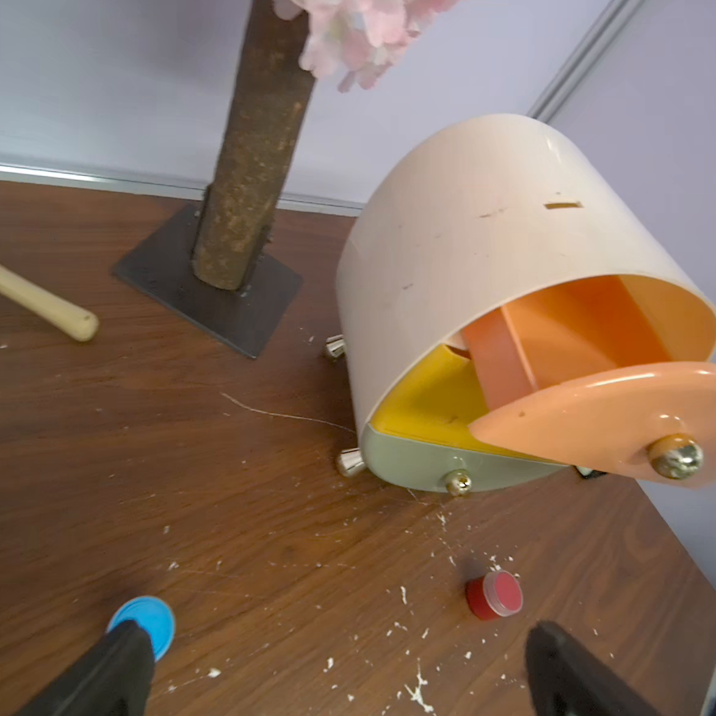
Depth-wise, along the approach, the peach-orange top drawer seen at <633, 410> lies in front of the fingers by ten centimetres.
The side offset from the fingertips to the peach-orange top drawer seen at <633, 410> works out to fourteen centimetres to the right.
